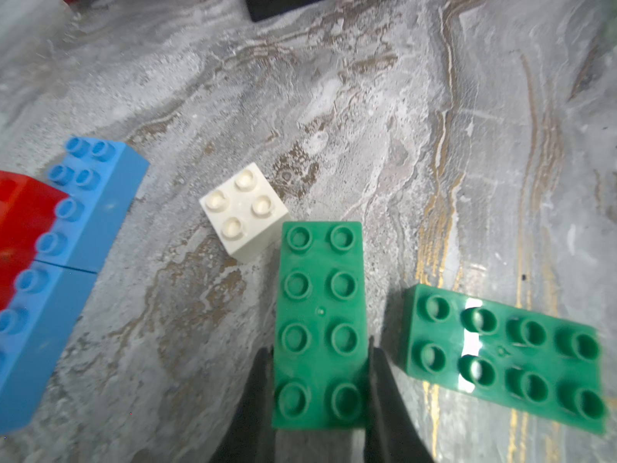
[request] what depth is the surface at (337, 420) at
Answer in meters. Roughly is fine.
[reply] Estimated at 0.08 meters.
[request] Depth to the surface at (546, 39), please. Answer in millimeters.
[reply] About 145 millimeters.
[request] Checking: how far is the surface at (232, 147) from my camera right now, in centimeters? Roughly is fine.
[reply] Roughly 15 centimeters.
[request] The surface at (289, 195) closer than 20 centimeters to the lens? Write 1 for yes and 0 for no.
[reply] 1
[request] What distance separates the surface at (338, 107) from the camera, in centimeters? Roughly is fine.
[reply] It's 15 centimeters away.
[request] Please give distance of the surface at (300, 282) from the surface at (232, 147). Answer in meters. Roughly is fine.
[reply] Somewhere around 0.09 meters.
